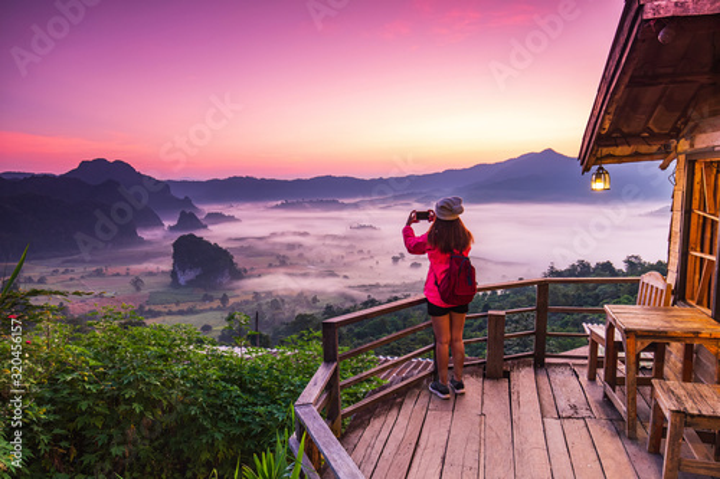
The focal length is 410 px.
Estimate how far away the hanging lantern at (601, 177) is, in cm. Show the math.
Edge pixels: (600, 165), (600, 191)
Actual span ~ 35.1 cm
Apparent span = 191 - 165 = 26 px
Distance = focal length * actual span / apparent span = 410 * 35.1 / 26 = 553.5 cm
